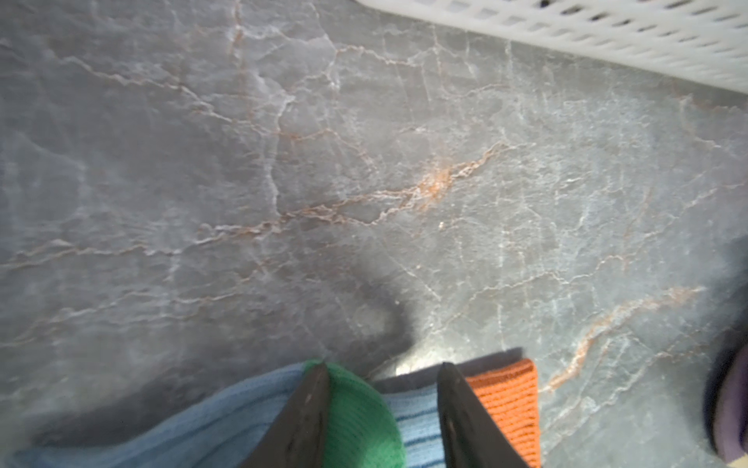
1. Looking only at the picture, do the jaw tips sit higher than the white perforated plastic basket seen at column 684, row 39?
no
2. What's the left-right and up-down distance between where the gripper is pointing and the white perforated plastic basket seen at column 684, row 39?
right 10.8 cm, up 10.2 cm
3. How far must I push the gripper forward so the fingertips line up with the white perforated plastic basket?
4.8 cm
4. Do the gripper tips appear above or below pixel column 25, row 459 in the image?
above
